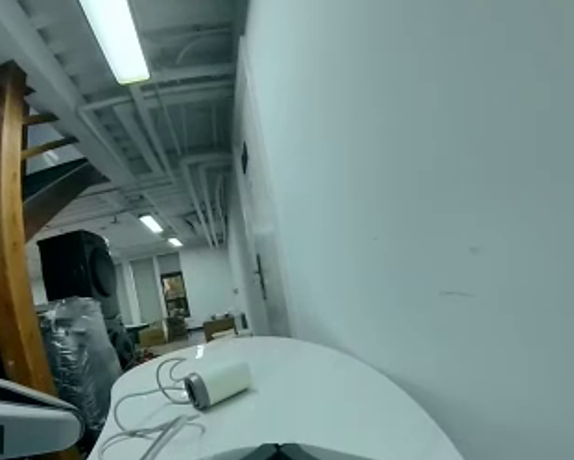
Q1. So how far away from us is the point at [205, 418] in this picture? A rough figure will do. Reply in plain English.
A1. 15 inches, roughly.

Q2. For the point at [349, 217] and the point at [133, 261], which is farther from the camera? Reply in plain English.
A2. The point at [133, 261], it's more distant.

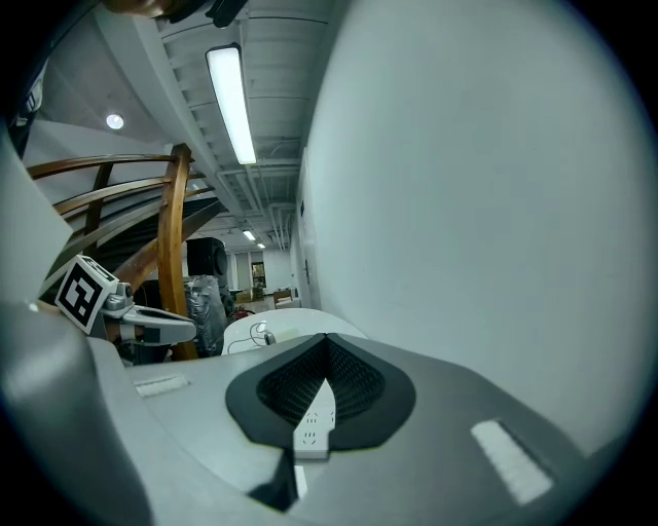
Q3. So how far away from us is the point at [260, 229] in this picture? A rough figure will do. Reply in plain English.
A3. 139 inches, roughly.

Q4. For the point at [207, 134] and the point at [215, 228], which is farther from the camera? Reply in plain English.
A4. The point at [215, 228], it's more distant.

